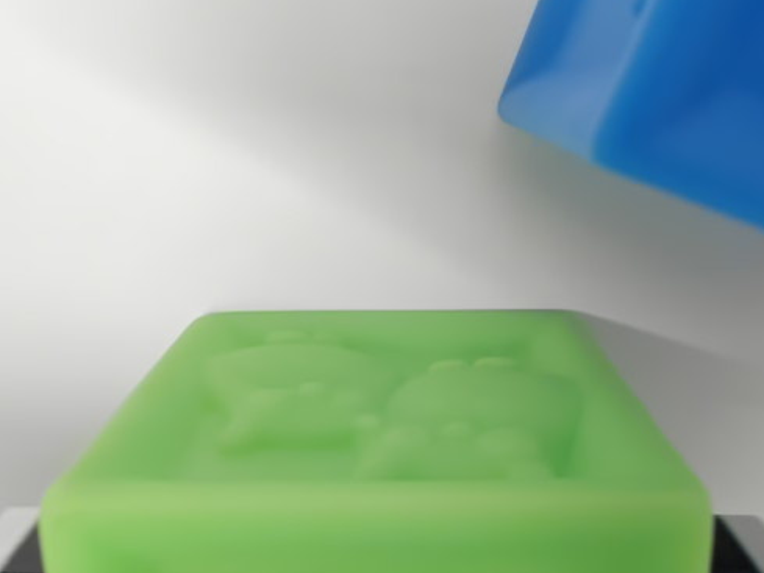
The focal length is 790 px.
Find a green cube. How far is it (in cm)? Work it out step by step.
Location: (333, 501)
Edge pixels: (44, 504), (708, 504)
Span in the image = 708 - 44 = 664 px
Actual span ≈ 5.9 cm
Distance from the camera = focal length × actual span / span in the image = 790 × 5.9 / 664 = 7.0 cm
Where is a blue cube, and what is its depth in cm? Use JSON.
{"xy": [711, 72], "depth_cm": 5.4}
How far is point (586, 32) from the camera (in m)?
0.080
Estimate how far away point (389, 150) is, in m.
0.105
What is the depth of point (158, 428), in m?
0.083
